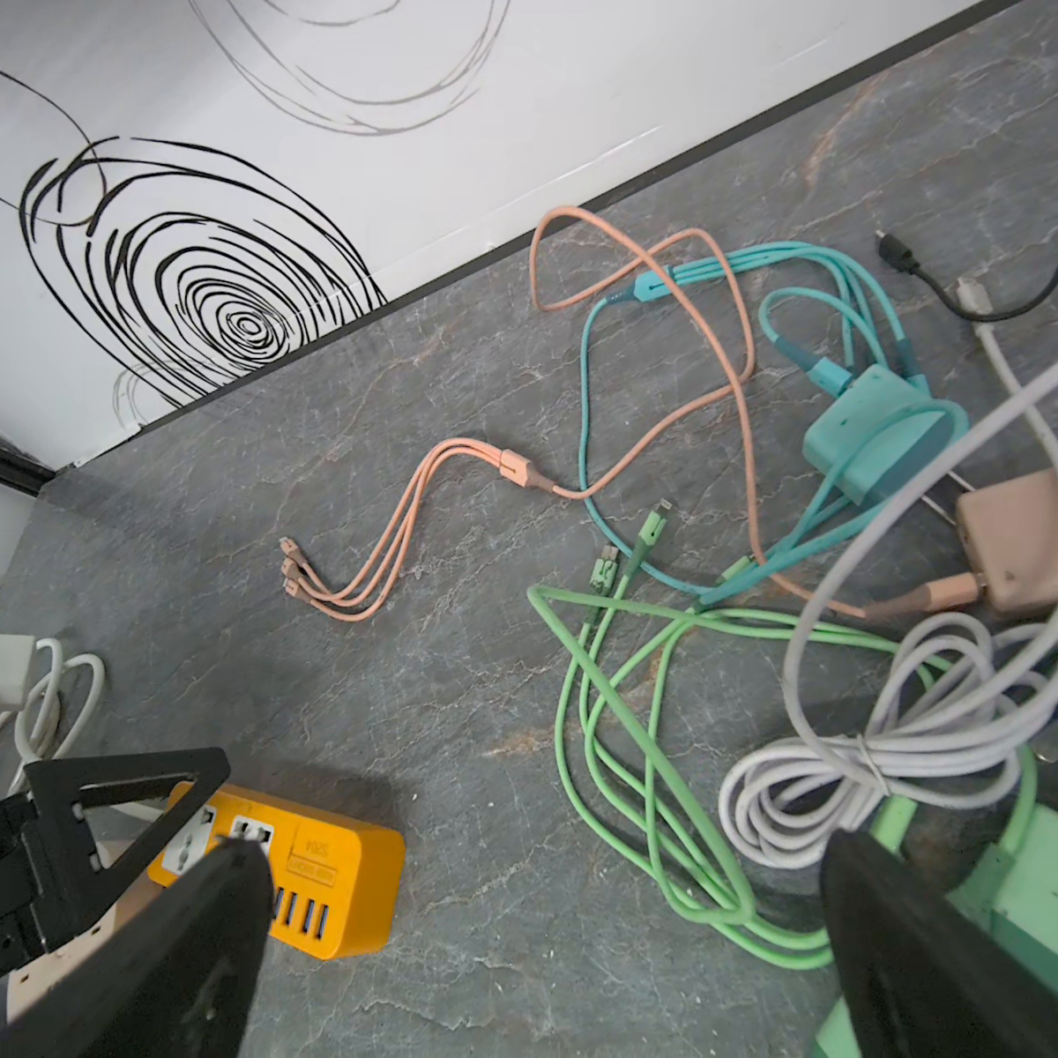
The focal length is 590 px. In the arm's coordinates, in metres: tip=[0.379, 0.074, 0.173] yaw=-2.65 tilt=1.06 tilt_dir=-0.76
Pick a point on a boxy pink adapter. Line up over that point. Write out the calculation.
Boxy pink adapter: at (1054, 540)
Spot straight below the gripper: (750, 868)
Error right in the picture: about 0.117 m
Error up in the picture: about 0.086 m
Picture right, in the arm's axes = (cos(yaw), sin(yaw)) = (cos(-2.65), sin(-2.65)) = (-0.882, -0.472)
Picture up, in the arm's axes = (-sin(yaw), cos(yaw)) = (0.472, -0.882)
Move = error right * picture right + error up * picture up = 0.117 * (-0.882, -0.472) + 0.086 * (0.472, -0.882) = (-0.063, -0.131) m
Goal = tip + move = (0.379, 0.074) + (-0.063, -0.131) = (0.316, -0.057) m
Distance to move = sqrt((-0.063)^2 + (-0.131)^2) = 0.145 m
Lined up to begin with (within 0.02 m)? 0.145 >= 0.02, so no
